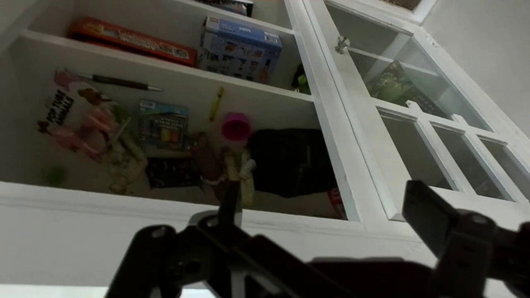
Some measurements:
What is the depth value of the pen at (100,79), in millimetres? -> about 539 mm
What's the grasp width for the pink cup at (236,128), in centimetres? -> about 5.9 cm
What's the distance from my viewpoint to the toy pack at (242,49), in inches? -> about 30.8 in
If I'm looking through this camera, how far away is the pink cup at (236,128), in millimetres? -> about 626 mm
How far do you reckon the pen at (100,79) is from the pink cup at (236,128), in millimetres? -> about 262 mm
